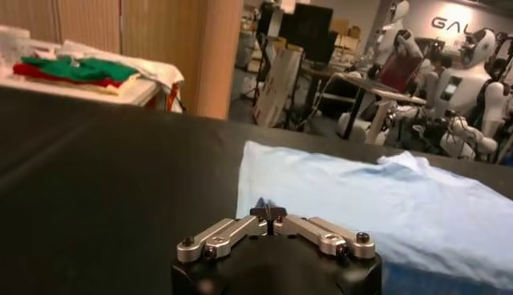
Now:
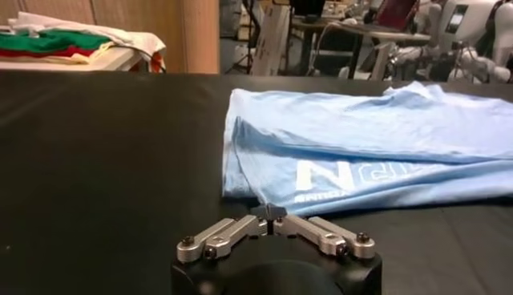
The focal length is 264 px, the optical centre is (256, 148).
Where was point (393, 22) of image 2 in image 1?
[393, 83]
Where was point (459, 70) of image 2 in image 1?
[450, 136]
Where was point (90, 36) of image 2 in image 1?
[122, 67]
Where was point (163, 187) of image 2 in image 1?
[185, 234]
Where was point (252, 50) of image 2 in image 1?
[260, 84]
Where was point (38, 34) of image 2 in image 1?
[79, 62]
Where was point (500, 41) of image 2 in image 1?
[489, 114]
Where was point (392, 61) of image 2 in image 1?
[390, 116]
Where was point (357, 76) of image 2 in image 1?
[357, 124]
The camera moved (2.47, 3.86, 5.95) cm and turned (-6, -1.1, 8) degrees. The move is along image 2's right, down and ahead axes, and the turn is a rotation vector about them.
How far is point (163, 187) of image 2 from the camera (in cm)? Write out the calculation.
In image 1: (185, 234)
Lens distortion: small
Corrected for the turn = (185, 234) rotated by (6, 1.1, -8) degrees = (203, 212)
Shift in x = 203 − 163 = 40 px
Pixels from centre = 203 − 256 = -53 px
Depth = (focal length × move right − pixels from centre × move ahead) / shift = (264 × 2.47 − (-53) × 5.95) / 40 = (652.08 − (-315.35)) / 40 = 967.43 / 40 = 24.2 cm
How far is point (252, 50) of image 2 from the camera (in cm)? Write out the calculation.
In image 1: (260, 84)
Lens distortion: small
Corrected for the turn = (260, 84) rotated by (6, 1.1, -8) degrees = (254, 54)
Shift in y = 54 − 50 = 4 px, too small to triangulate
Estimated depth ≈ 347.3 cm
